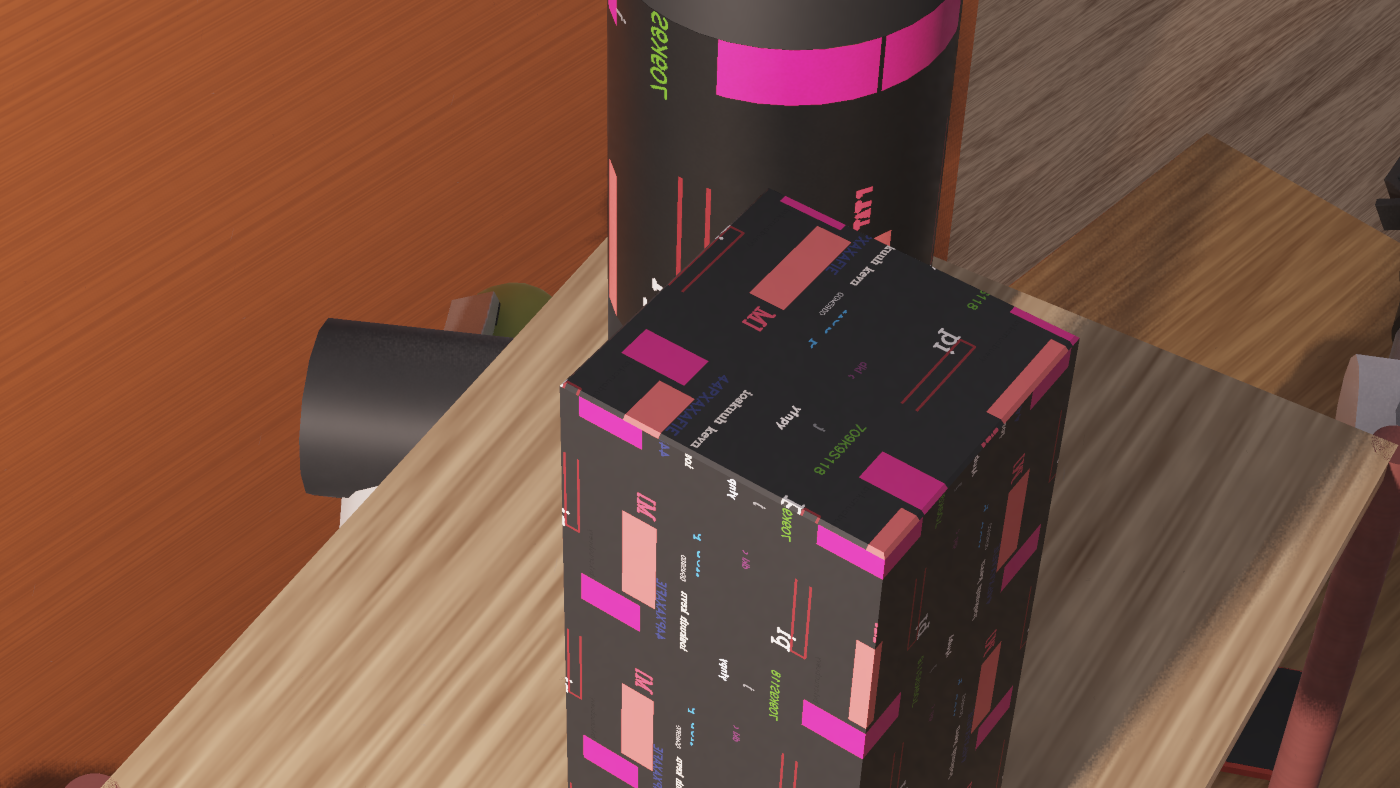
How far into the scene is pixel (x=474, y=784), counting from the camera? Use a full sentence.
The depth of pixel (x=474, y=784) is 66.7 cm.
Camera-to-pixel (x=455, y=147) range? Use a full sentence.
From the viewpoint of this photo, pixel (x=455, y=147) is 153.5 cm away.
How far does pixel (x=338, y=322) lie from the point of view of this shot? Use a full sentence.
The z-distance from the camera to pixel (x=338, y=322) is 116.5 cm.
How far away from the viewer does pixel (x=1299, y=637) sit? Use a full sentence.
The distance between the lens and pixel (x=1299, y=637) is 149.6 cm.
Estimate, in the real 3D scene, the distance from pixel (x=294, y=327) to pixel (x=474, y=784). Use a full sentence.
The distance separating pixel (x=294, y=327) and pixel (x=474, y=784) is roughly 87.1 cm.
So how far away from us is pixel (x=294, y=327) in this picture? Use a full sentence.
The camera sees pixel (x=294, y=327) at a depth of 151.0 cm.
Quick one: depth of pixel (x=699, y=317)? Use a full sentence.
Looking through the camera, pixel (x=699, y=317) is about 52.3 cm away.
